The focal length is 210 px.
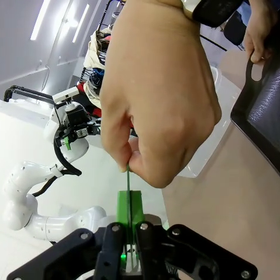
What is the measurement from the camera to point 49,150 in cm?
182.5

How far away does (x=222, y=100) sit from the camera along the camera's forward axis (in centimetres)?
49.1

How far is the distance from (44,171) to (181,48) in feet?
2.464

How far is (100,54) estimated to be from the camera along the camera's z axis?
164.3cm

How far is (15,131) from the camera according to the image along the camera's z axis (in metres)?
1.724

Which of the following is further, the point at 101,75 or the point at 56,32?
the point at 56,32

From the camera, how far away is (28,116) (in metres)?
1.788

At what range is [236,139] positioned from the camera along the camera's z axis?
487 millimetres

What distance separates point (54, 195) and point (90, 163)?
594 millimetres

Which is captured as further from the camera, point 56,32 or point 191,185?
point 56,32

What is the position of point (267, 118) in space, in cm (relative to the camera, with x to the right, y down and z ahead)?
(24.6, -4.3, 35.3)

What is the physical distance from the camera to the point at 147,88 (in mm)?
139

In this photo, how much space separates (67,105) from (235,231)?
0.545 meters

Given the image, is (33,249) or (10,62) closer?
(10,62)

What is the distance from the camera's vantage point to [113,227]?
11.9 cm

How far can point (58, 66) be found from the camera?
4505 mm

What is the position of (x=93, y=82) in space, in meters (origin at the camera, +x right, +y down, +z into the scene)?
(-0.404, -0.508, 1.757)

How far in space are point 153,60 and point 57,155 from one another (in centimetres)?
54.7

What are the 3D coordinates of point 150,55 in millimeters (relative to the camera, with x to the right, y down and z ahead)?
(7, -56, 132)

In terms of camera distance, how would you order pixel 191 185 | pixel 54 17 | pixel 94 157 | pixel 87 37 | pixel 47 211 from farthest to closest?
pixel 87 37, pixel 54 17, pixel 47 211, pixel 94 157, pixel 191 185

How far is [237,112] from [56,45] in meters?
4.270

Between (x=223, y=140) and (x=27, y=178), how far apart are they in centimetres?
69.3

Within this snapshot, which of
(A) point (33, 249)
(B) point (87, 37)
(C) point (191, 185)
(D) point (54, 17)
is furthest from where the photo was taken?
(B) point (87, 37)
